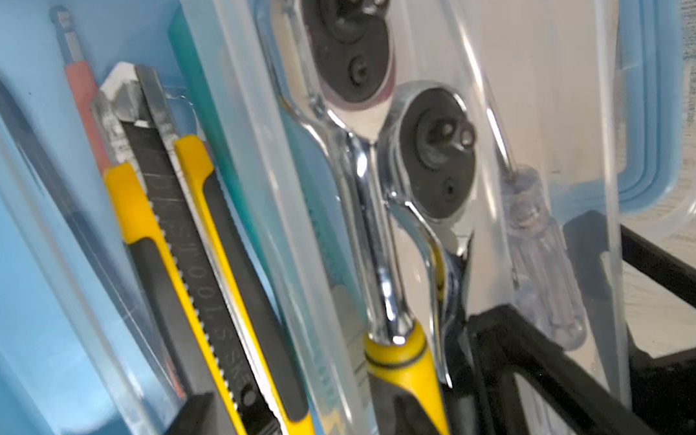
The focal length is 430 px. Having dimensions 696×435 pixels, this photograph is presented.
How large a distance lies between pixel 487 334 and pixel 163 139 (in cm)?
10.7

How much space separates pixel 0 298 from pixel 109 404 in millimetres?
71

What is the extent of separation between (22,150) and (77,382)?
10.3 cm

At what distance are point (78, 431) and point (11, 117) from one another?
5.44 inches

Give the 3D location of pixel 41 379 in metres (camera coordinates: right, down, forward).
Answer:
(-0.137, 0.067, 0.187)

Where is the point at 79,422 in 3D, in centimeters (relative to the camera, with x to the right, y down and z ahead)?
(-12.7, 8.9, 20.2)

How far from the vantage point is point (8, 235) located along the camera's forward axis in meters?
0.166

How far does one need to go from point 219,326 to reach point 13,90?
0.121 m

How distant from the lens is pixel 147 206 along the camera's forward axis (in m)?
0.125

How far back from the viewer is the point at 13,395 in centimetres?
17.7

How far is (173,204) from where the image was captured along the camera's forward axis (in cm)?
12.8

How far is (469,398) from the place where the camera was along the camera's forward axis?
0.130 m

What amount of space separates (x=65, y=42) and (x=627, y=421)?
21.3 cm

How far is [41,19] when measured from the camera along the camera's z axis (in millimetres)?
153

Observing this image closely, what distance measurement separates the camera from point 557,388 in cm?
11.5

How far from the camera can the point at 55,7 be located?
154 millimetres

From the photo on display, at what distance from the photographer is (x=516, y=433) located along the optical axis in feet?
0.413

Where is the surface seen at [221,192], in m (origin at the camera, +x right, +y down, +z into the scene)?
(-0.041, -0.008, 0.136)
